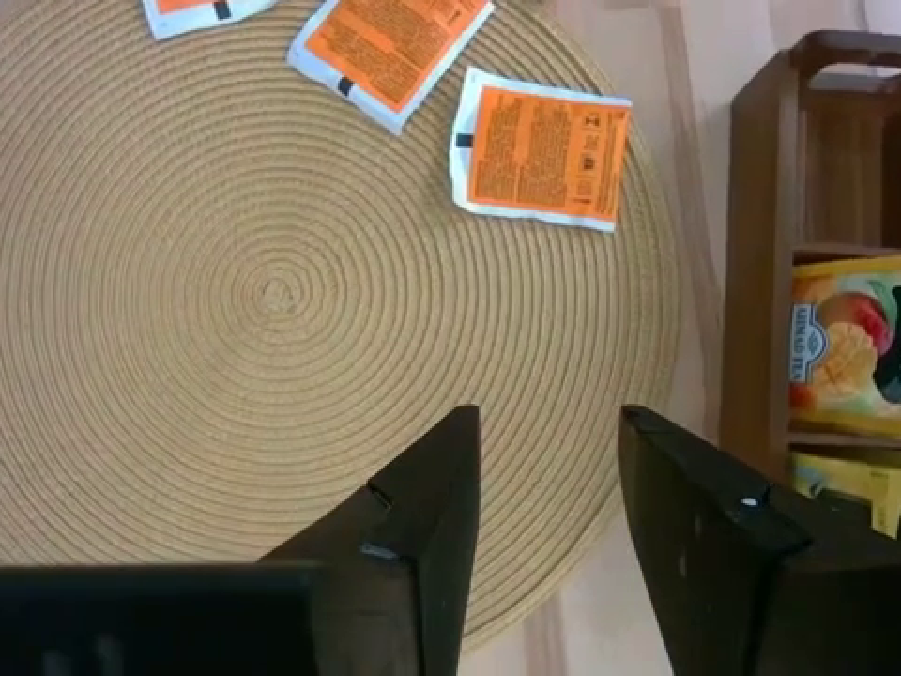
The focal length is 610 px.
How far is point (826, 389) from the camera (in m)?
0.240
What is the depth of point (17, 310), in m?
0.276
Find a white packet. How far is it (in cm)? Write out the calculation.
Pixel: (537, 147)
Edge pixels: (453, 137), (622, 165)
Apparent size = sqrt((622 - 453)**2 + (165 - 137)**2) = 171 px
Real size ~ 8.0 cm
Depth = focal length * real size / apparent size = 610 * 8.0 / 171 = 28.5 cm
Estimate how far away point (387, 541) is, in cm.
6.0
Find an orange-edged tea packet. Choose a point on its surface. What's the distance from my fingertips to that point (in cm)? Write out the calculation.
Where the fingertips would meet: pixel (561, 436), depth ~ 10.9 cm
Orange-edged tea packet: pixel (879, 353), depth ~ 22.5 cm
Forward = object depth - fingertip depth = 22.5 - 10.9 = 11.6 cm
Right of the fingertips ~ 13.0 cm
Down from the fingertips ~ -1.1 cm
Distance = sqrt(forward**2 + right**2 + down**2) = sqrt(11.6**2 + 13.0**2 + (-1.1)**2) = 17.5 cm
